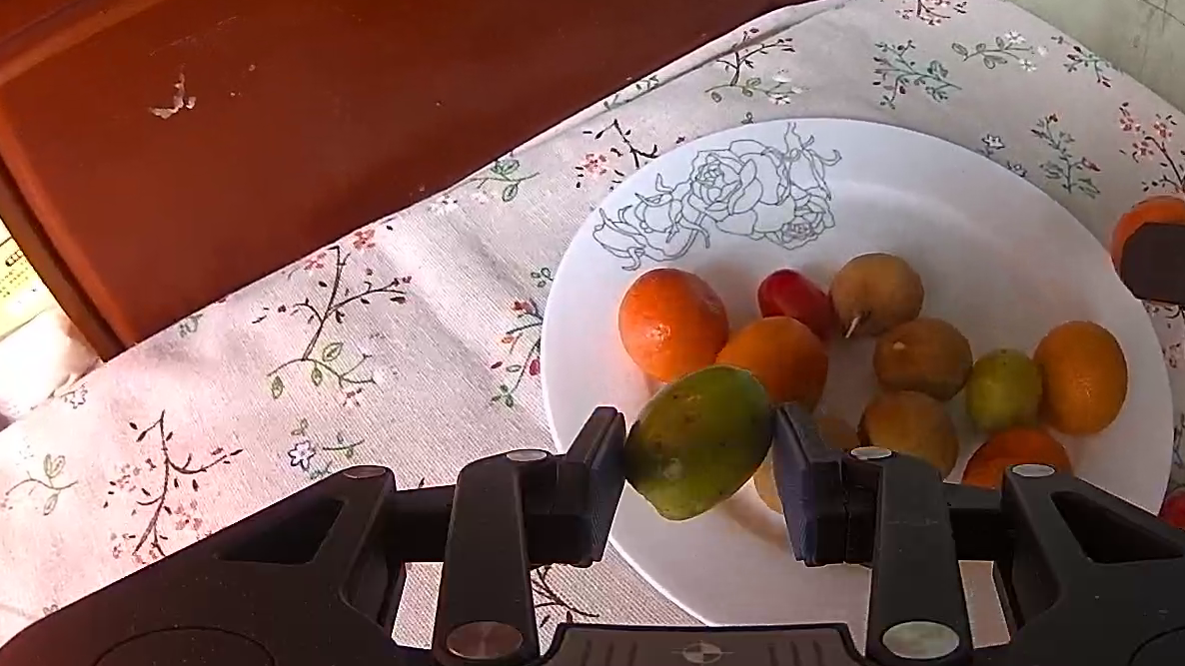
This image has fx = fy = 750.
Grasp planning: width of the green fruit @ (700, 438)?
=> 0.033 m or so.
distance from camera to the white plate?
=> Roughly 0.262 m from the viewpoint.
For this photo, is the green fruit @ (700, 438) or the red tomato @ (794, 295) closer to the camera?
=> The green fruit is closer.
